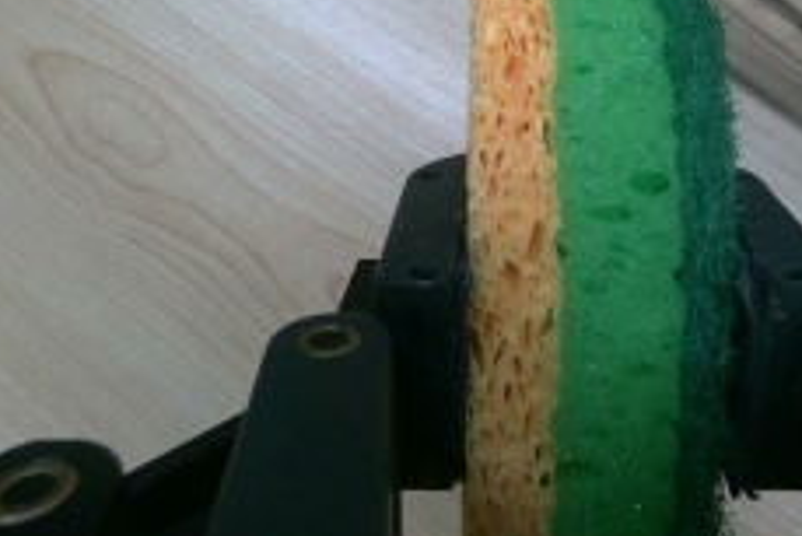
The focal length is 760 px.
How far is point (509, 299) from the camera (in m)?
0.073
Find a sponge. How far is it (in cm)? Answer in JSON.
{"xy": [600, 103], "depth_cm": 7.3}
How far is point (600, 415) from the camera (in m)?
0.070
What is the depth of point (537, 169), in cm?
7.3
